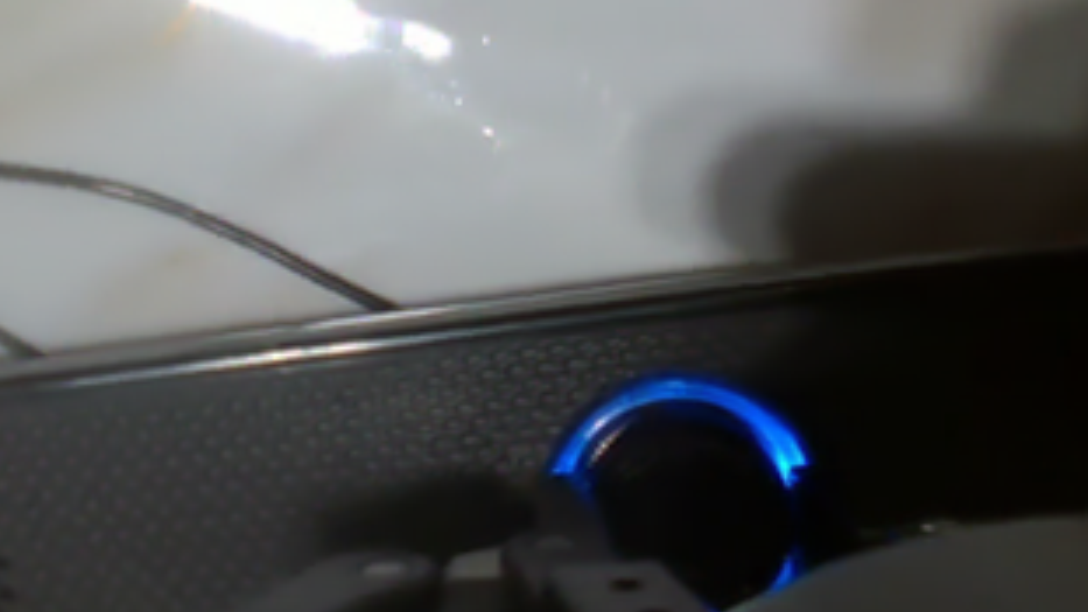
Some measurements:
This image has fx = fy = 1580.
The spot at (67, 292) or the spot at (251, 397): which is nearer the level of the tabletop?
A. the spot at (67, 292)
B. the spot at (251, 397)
A
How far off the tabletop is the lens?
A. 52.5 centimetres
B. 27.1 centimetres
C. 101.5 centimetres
B
